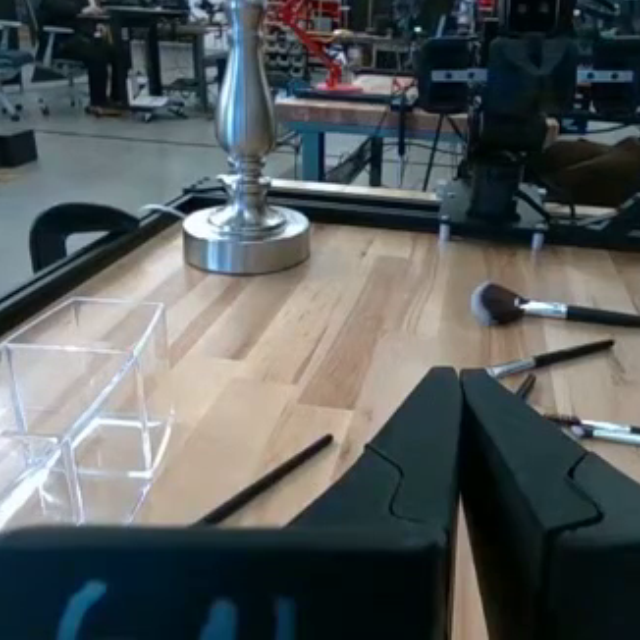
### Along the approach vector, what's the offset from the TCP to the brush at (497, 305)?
41.4 centimetres

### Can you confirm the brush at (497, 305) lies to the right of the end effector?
Yes

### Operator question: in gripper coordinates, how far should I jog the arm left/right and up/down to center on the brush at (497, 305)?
Right 6.4 centimetres / down 14.0 centimetres

